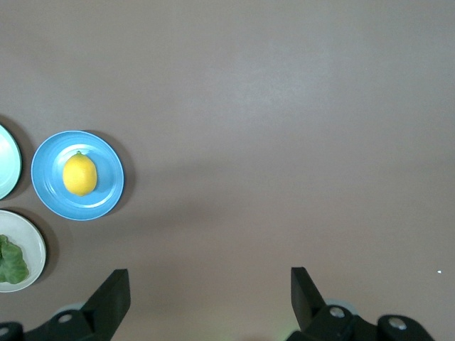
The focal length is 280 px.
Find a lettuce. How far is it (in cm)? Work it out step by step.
Pixel: (13, 266)
Opposite edges: (14, 244), (14, 283)
Size in the image = 283 - 244 = 39 px
Physical size ~ 9.5 cm
Depth = focal length * physical size / size in the image = 280 * 9.5 / 39 = 68.2 cm
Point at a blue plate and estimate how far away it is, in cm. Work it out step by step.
Pixel: (54, 152)
Opposite edges: (31, 175), (123, 175)
Size in the image = 123 - 31 = 92 px
Physical size ~ 20.0 cm
Depth = focal length * physical size / size in the image = 280 * 20.0 / 92 = 60.9 cm
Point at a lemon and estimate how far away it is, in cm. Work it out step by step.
Pixel: (79, 170)
Opposite edges: (66, 162), (93, 188)
Size in the image = sqrt((93 - 66)**2 + (188 - 162)**2) = 37 px
Physical size ~ 7.5 cm
Depth = focal length * physical size / size in the image = 280 * 7.5 / 37 = 56.8 cm
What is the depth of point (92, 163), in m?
0.582
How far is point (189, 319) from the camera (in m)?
0.683
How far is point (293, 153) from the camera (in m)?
0.611
